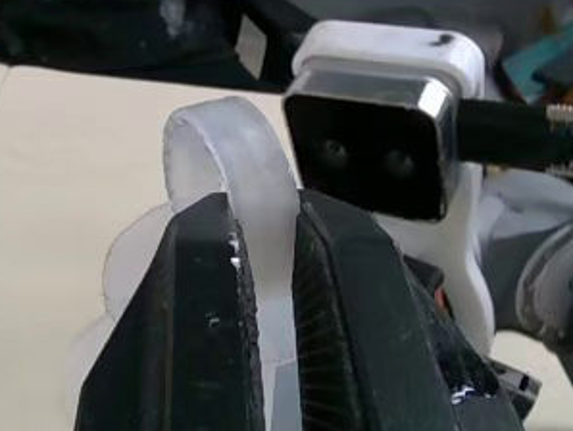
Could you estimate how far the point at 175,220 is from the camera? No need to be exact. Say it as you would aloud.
nine centimetres
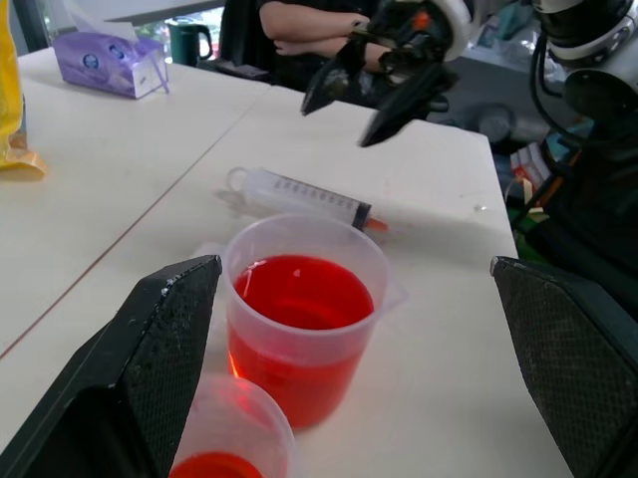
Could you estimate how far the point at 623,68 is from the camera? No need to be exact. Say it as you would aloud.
twenty-nine centimetres
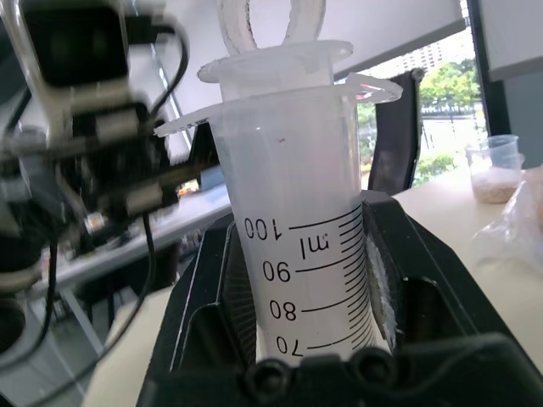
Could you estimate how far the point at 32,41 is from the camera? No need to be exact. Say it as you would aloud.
fourteen centimetres
